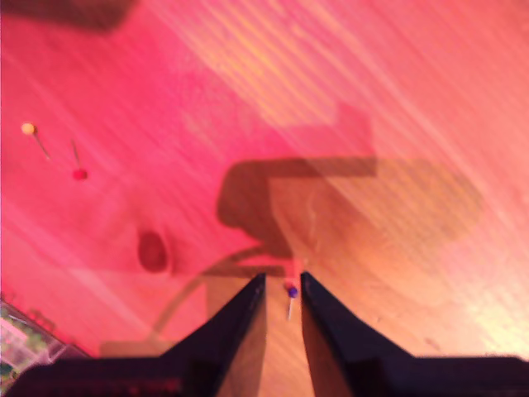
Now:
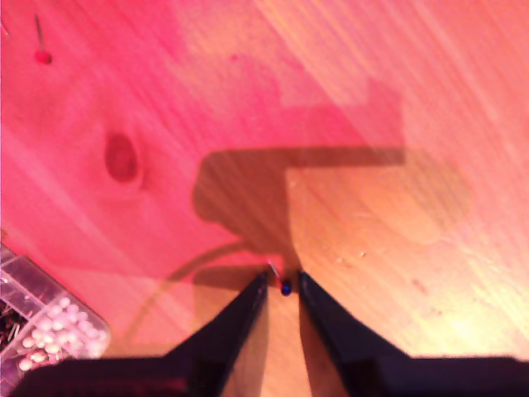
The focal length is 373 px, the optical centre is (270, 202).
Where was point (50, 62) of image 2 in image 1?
[85, 177]
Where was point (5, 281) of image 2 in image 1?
hidden
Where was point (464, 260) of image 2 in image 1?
[472, 318]
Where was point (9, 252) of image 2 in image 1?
[58, 342]
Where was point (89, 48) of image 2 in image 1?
[119, 162]
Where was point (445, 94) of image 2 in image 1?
[435, 172]
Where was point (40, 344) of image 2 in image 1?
out of view
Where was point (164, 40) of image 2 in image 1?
[182, 150]
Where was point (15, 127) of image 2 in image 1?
[58, 234]
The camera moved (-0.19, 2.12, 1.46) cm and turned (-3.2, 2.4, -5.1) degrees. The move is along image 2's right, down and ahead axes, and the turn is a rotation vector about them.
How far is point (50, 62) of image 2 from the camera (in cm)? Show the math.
Match in image 1: (85, 177)
Lens distortion: small
With the camera's turn undone = (85, 177) rotated by (3.2, -2.4, 5.1) degrees = (68, 138)
Parallax in y = 138 - 62 = 76 px
Pixels from centre = 138 - 202 = -64 px
Depth = (focal length * move down - pixels from centre * move ahead) / parallax = (373 * 2.12 - (-64) * 1.46) / 76 = (790.76 - (-93.44)) / 76 = 884.2 / 76 = 11.6 cm
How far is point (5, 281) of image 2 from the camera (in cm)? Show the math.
Match in image 1: hidden, so can't triangulate
Depth ~ 11.8 cm
